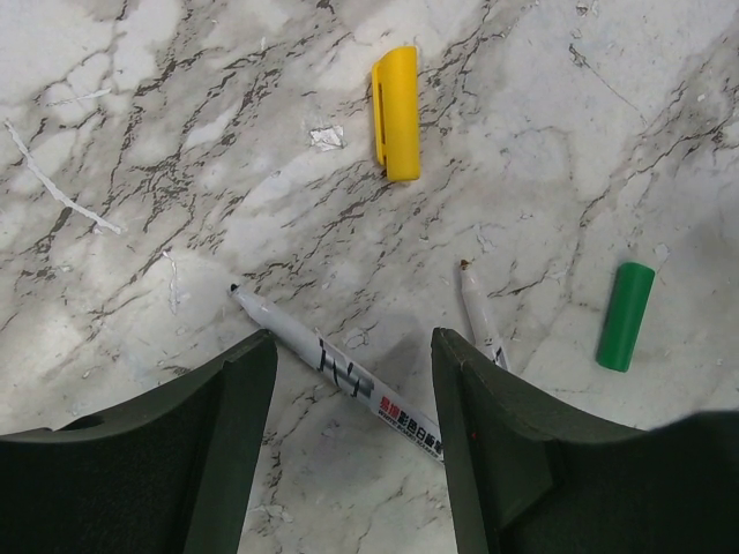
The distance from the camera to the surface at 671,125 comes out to 0.178 meters.
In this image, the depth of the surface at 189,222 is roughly 0.144 meters.
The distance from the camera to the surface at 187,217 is 0.143 meters.
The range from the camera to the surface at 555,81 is 0.166 meters.
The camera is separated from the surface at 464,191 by 0.162 meters.
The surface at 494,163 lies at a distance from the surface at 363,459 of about 0.118 meters.
